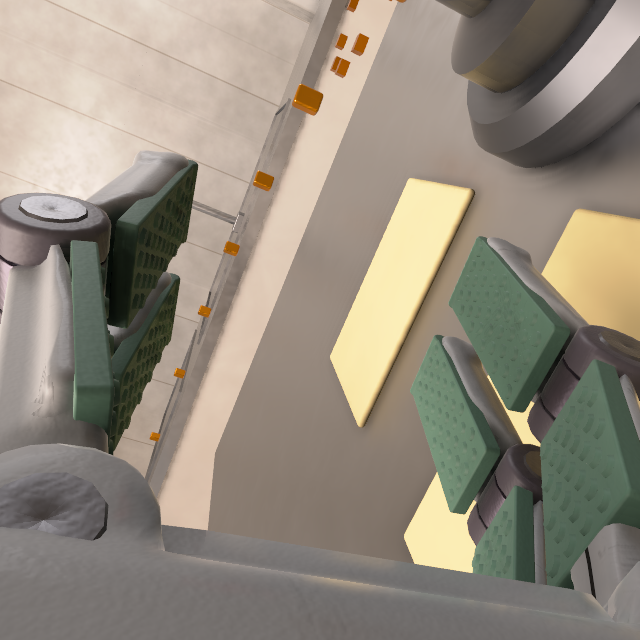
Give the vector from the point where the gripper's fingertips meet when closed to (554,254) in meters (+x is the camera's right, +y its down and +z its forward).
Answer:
(0.092, -0.024, 0.078)

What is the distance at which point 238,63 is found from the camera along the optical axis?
2554 mm

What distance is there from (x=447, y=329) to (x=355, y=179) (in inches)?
14.66

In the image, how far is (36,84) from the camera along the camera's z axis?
2.47 metres

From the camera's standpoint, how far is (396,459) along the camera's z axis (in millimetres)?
284

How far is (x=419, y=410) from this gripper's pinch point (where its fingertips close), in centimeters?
4.3

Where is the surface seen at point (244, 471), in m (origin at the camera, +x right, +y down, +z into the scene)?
(-0.091, 0.182, 0.640)

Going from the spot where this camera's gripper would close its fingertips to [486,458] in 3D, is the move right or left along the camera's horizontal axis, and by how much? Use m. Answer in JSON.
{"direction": "right", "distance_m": 0.035}

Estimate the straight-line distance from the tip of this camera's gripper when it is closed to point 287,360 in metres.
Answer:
0.50

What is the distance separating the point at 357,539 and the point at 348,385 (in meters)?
0.11

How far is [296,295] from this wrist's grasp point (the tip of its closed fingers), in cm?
58.2

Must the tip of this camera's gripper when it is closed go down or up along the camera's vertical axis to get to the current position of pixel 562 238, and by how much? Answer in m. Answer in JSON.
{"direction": "up", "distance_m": 0.030}

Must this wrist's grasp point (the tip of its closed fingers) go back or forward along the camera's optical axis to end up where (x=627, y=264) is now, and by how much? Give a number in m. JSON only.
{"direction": "forward", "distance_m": 0.041}

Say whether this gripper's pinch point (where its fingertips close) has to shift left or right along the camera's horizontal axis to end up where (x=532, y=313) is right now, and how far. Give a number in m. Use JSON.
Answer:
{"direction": "right", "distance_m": 0.041}

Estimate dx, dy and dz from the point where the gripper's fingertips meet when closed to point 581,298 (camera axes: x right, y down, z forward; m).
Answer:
(0.091, -0.006, 0.056)

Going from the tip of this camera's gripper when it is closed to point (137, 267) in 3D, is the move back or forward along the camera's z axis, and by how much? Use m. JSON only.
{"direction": "back", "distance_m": 0.039}

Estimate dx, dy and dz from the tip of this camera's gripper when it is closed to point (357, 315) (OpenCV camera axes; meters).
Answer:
(0.030, -0.002, 0.287)

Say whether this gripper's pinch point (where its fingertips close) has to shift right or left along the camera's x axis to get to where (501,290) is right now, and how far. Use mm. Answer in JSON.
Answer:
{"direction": "right", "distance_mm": 40}

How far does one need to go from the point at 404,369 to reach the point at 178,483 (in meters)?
1.77

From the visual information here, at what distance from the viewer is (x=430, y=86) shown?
0.46 m
